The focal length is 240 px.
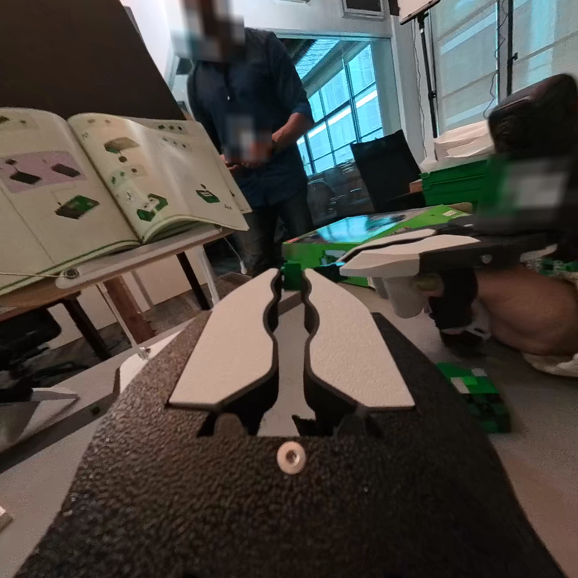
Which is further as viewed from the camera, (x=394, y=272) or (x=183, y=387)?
(x=394, y=272)

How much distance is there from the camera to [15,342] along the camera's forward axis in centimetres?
143.5

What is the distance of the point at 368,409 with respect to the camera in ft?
0.205

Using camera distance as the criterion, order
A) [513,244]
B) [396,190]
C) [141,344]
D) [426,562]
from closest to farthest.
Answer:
[426,562], [513,244], [141,344], [396,190]

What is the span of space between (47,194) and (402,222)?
18.94 inches

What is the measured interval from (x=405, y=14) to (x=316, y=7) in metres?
2.042

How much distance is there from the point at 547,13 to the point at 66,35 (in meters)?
4.430

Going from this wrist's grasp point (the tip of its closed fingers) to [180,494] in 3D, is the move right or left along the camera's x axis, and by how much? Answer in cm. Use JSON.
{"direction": "left", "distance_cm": 2.1}

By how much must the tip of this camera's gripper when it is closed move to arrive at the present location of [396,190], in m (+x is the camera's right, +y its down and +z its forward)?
(0.582, -0.529, 1.176)

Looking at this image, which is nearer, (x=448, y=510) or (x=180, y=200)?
(x=448, y=510)

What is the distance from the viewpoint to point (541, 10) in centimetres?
251.1

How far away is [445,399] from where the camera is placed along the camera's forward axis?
0.065 m

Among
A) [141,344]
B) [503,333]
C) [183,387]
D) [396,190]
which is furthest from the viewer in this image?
[396,190]

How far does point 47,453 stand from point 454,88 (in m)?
4.870

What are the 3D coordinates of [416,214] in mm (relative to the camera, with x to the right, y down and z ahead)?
(229, -133, 435)

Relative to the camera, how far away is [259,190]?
4.368ft

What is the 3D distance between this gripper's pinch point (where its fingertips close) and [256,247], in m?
1.379

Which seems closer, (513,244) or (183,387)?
(183,387)

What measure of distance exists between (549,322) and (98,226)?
0.422 meters

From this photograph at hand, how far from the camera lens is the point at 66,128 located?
292 millimetres

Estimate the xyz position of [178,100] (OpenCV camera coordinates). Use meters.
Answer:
(-1.455, -2.476, 3.188)

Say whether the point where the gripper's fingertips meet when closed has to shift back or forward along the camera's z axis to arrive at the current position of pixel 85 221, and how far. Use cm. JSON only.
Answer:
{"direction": "forward", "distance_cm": 12.7}

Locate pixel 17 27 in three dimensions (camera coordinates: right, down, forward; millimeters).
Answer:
(-326, -313, 291)

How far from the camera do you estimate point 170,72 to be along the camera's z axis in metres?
2.573

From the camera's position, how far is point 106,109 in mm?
330

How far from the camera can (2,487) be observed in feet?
0.768

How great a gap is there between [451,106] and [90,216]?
4.674 metres
